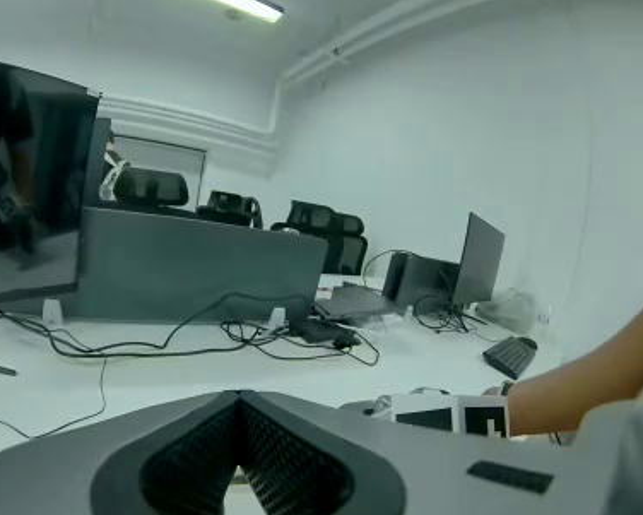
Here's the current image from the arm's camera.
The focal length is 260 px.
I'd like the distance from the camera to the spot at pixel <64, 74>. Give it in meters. About 1.596 meters
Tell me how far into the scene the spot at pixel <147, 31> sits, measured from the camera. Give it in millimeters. About 2066 millimeters
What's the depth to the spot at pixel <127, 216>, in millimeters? About 402 millimeters
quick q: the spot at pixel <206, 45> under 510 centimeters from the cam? Yes
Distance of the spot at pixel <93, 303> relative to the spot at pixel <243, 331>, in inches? About 14.3 inches
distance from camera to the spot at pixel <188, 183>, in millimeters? About 3283 millimeters
